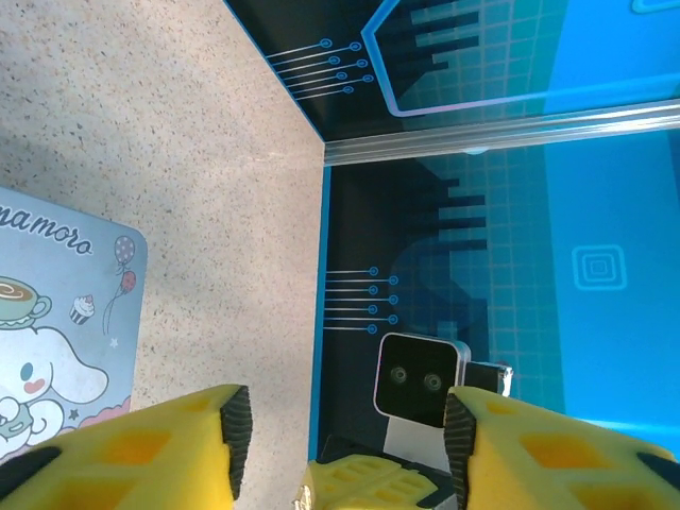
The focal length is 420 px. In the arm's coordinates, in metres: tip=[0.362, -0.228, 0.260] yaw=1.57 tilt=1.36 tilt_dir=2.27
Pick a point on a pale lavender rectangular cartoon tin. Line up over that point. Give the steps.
Pale lavender rectangular cartoon tin: at (71, 266)
Spot straight below the gripper: left of the picture
Offset right in the picture ≈ 0.067 m
Offset up in the picture ≈ 0.052 m
Picture right, in the arm's axes = (cos(yaw), sin(yaw)) = (cos(1.57), sin(1.57)) = (0.001, 1.000)
Picture up, in the arm's axes = (-sin(yaw), cos(yaw)) = (-1.000, 0.001)
Move = offset right × picture right + offset up × picture up = 0.067 × (0.001, 1.000) + 0.052 × (-1.000, 0.001) = (-0.052, 0.067) m
New position = tip + move = (0.362, -0.228) + (-0.052, 0.067) = (0.310, -0.161) m
Distance to move = √((-0.052)² + 0.067²) = 0.085 m
Lined up before moving (within 0.02 m)? 0.085 ≥ 0.02, so no
